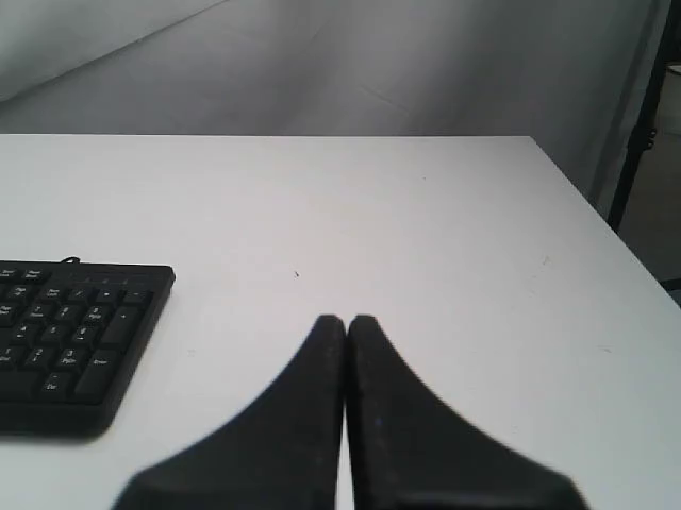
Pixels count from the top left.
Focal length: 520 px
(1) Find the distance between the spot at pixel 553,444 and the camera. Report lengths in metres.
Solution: 0.291 metres.
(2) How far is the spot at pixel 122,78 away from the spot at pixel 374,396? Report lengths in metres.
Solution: 0.865 metres.
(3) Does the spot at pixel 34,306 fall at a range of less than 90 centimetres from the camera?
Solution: Yes.
